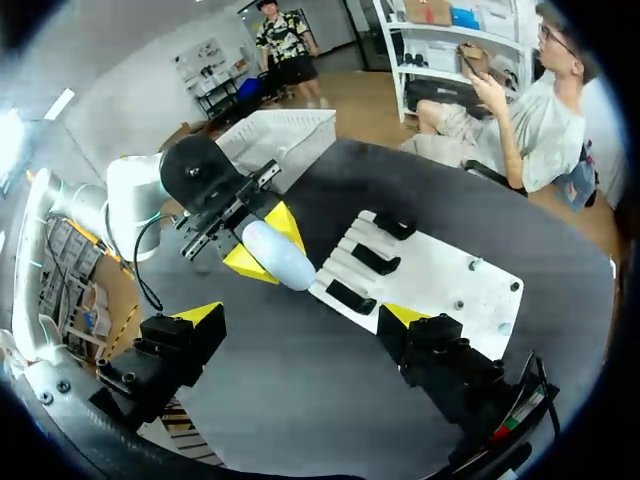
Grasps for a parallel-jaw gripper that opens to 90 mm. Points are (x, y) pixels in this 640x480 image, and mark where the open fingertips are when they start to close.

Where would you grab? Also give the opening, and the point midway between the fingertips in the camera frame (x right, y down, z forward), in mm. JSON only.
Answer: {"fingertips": [[468, 256], [479, 275]], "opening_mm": 33, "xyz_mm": [228, 45, 223]}

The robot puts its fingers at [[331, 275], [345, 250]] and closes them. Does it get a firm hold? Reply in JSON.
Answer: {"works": false, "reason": "misses"}

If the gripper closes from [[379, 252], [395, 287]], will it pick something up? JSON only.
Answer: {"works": false, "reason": "slips"}

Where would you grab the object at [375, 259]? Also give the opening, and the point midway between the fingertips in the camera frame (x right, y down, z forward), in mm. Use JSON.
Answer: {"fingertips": [[367, 277], [382, 252]], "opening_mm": 42, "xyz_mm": [91, 42, 277]}

